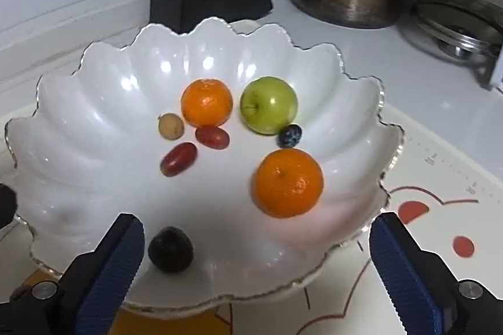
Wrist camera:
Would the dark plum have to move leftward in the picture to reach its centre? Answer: no
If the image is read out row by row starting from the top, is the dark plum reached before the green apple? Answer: no
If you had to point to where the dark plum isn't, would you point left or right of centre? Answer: right
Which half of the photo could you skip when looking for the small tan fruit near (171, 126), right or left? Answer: right
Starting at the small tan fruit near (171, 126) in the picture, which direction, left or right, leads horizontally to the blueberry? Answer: right
